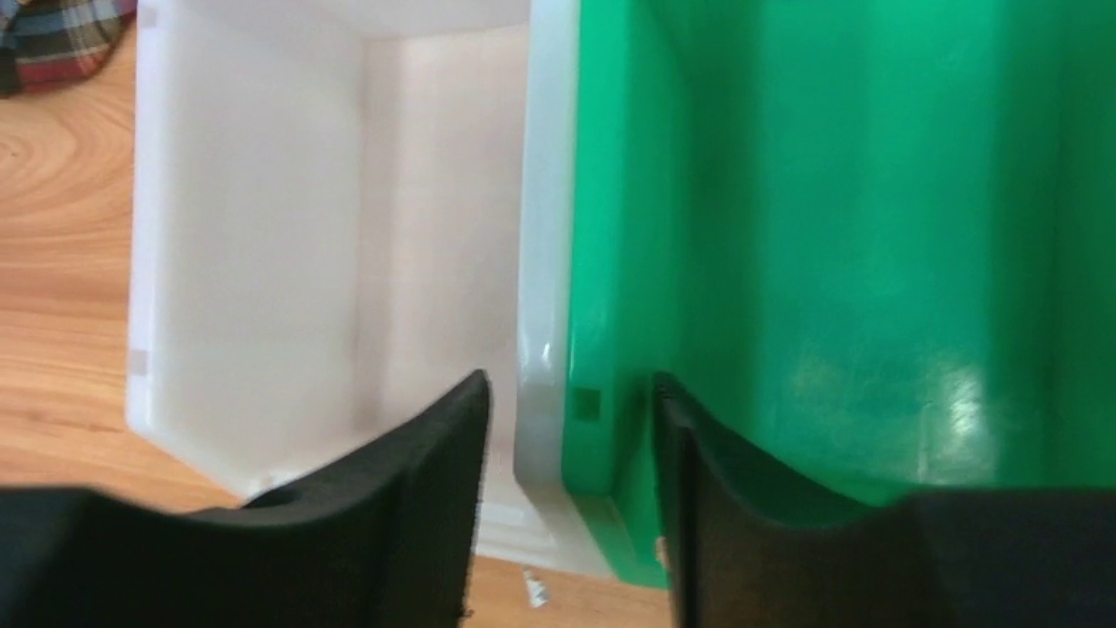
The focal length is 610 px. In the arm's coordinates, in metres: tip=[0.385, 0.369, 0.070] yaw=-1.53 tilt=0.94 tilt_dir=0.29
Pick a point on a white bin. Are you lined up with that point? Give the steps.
White bin: pixel (325, 288)
Where the gripper would land, going straight down: (573, 390)
Offset right in the picture: about -0.104 m
Offset up in the picture: about 0.029 m
Picture right, in the arm's axes = (cos(yaw), sin(yaw)) = (cos(-1.53), sin(-1.53)) = (0.041, -0.999)
Picture up, in the arm's axes = (-sin(yaw), cos(yaw)) = (0.999, 0.041)
Move = offset right * picture right + offset up * picture up = -0.104 * (0.041, -0.999) + 0.029 * (0.999, 0.041) = (0.025, 0.105) m
Target = tip + move = (0.385, 0.369) + (0.025, 0.105) = (0.410, 0.474) m
Length of the move = sqrt(0.025^2 + 0.105^2) = 0.108 m
Lined up (within 0.02 m)? 0.108 >= 0.02, so no
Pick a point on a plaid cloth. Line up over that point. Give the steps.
Plaid cloth: pixel (64, 7)
Where the gripper would land, going straight down: (573, 390)
Offset right in the picture: about -0.236 m
Offset up in the picture: about 0.148 m
Picture right, in the arm's axes = (cos(yaw), sin(yaw)) = (cos(-1.53), sin(-1.53)) = (0.041, -0.999)
Picture up, in the arm's axes = (-sin(yaw), cos(yaw)) = (0.999, 0.041)
Move = offset right * picture right + offset up * picture up = -0.236 * (0.041, -0.999) + 0.148 * (0.999, 0.041) = (0.138, 0.242) m
Target = tip + move = (0.385, 0.369) + (0.138, 0.242) = (0.523, 0.611) m
Length of the move = sqrt(0.138^2 + 0.242^2) = 0.279 m
Lined up already (within 0.02 m)? 0.279 >= 0.02, so no
